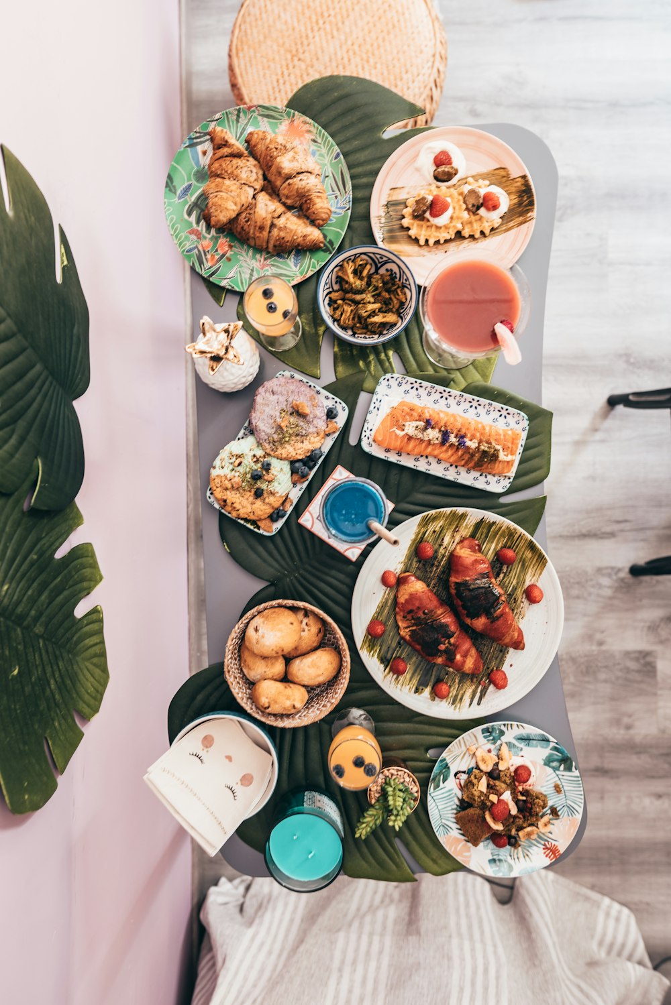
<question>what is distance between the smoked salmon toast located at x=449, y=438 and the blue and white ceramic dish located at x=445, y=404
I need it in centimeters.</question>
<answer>About 4.8 centimetres, straight-line.</answer>
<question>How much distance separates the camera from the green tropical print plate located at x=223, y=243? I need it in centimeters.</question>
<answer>97.3 centimetres or so.</answer>
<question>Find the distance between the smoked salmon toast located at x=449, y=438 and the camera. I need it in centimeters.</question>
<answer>Around 93.7 centimetres.</answer>
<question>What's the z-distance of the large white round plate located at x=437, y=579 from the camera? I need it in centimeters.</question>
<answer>94.5 centimetres, roughly.</answer>
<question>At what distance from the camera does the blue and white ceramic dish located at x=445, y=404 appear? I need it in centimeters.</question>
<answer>The camera is 95.3 centimetres from the blue and white ceramic dish located at x=445, y=404.</answer>
